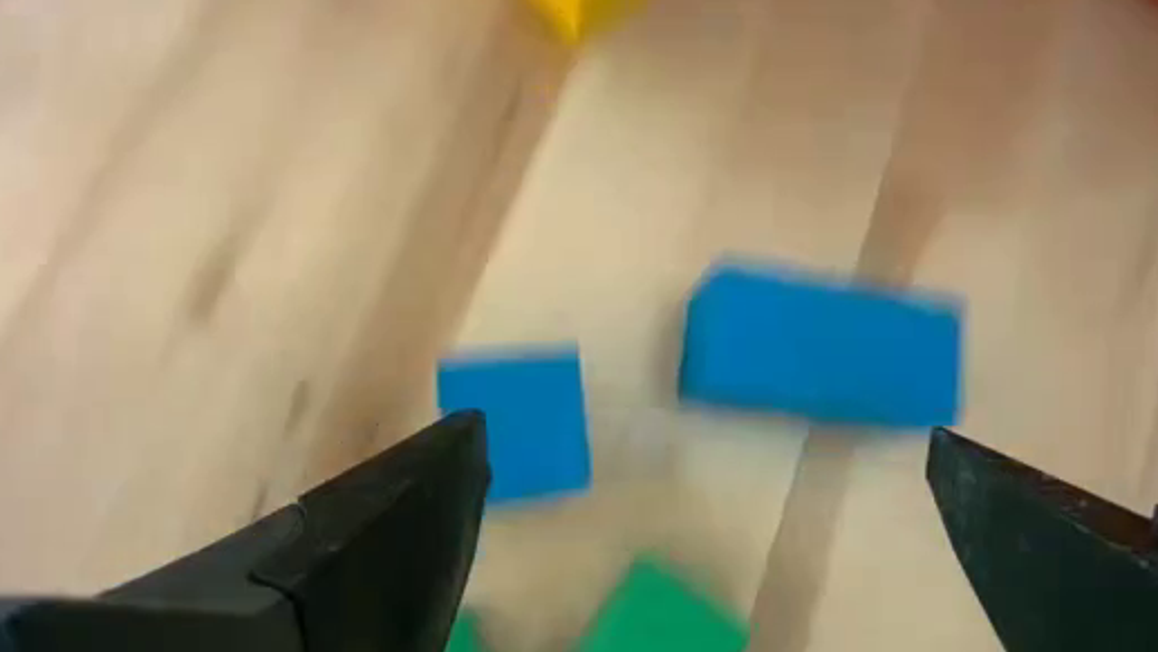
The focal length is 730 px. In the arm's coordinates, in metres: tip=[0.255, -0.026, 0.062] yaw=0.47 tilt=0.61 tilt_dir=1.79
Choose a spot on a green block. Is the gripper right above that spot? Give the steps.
Green block: at (661, 646)
Going straight down, the gripper lands at: (625, 462)
Error right in the picture ≈ 0.006 m
Error up in the picture ≈ -0.040 m
Picture right, in the arm's axes = (cos(yaw), sin(yaw)) = (cos(0.47), sin(0.47)) = (0.892, 0.453)
Picture up, in the arm's axes = (-sin(yaw), cos(yaw)) = (-0.453, 0.892)
Move = error right × picture right + error up × picture up = 0.006 × (0.892, 0.453) + (-0.040) × (-0.453, 0.892) = (0.023, -0.033) m
Goal = tip + move = (0.255, -0.026) + (0.023, -0.033) = (0.278, -0.059) m
Length of the move = √(0.023² + (-0.033)²) = 0.040 m
Lined up (within 0.02 m)? 0.040 ≥ 0.02, so no
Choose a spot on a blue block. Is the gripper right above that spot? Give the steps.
Blue block: at (836, 352)
Going straight down, the gripper lands at: (625, 462)
Error right in the picture ≈ 0.045 m
Error up in the picture ≈ 0.025 m
Picture right, in the arm's axes = (cos(yaw), sin(yaw)) = (cos(0.47), sin(0.47)) = (0.892, 0.453)
Picture up, in the arm's axes = (-sin(yaw), cos(yaw)) = (-0.453, 0.892)
Move = error right × picture right + error up × picture up = 0.045 × (0.892, 0.453) + 0.025 × (-0.453, 0.892) = (0.029, 0.043) m
Goal = tip + move = (0.255, -0.026) + (0.029, 0.043) = (0.284, 0.017) m
Length of the move = √(0.029² + 0.043²) = 0.052 m
Lined up (within 0.02 m)? 0.052 ≥ 0.02, so no
